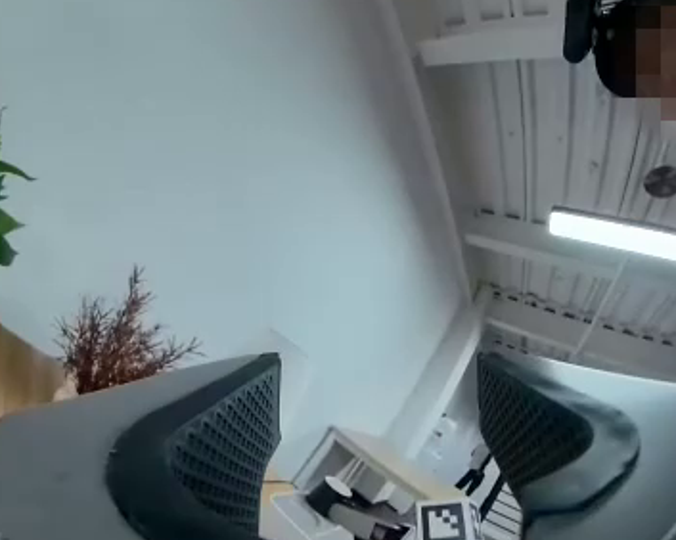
Range to the point at [332, 406]? Give it in cm. Digits only.
204
Range to the point at [556, 242]? Give it in cm. Digits only.
201
Range to the point at [544, 203]? Give it in cm. Digits only.
194
Range to the point at [468, 177]? Give it in cm. Digits only.
218
Range to the point at [491, 154]? Give it in cm. Digits only.
189
Range to the point at [299, 422]? Give it in cm. Digits only.
186
Quick one: depth of the point at [529, 157]? Give it in cm. Digits only.
170
Tell me the distance between the point at [544, 203] and the point at [491, 154]. Give it in cm. Digits only.
63
